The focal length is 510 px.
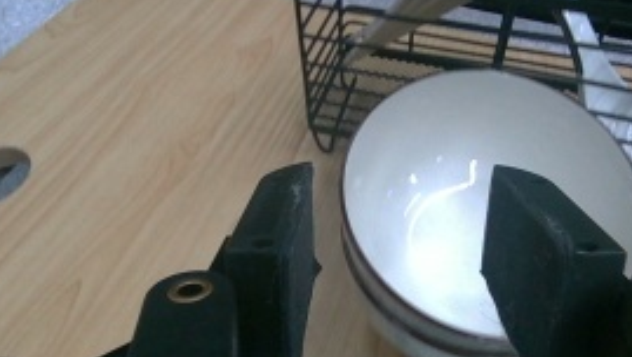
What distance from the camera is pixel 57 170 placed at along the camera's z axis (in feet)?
1.09

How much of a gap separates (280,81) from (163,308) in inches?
12.81

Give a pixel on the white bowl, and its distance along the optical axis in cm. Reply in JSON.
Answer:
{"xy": [442, 228], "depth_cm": 20.3}

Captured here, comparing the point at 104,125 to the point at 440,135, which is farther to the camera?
the point at 104,125

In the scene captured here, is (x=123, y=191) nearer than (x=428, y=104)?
No

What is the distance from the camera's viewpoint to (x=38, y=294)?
0.28 m

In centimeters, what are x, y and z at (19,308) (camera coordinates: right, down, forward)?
(-15.2, 6.7, 27.3)

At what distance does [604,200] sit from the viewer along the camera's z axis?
0.623 ft

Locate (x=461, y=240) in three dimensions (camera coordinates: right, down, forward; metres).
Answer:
(0.059, 0.025, 0.201)

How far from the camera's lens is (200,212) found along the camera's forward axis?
0.30 m

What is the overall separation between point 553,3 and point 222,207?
0.668ft

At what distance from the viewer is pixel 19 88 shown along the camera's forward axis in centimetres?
39.0

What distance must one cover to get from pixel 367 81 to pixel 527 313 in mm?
296

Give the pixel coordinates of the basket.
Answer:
(562, 15)

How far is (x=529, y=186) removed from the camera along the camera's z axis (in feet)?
0.29

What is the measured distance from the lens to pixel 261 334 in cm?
7.0

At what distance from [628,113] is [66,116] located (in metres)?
0.35

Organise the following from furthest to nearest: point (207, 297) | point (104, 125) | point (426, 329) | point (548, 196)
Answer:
point (104, 125) > point (426, 329) > point (548, 196) > point (207, 297)

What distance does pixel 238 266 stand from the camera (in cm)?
6.8
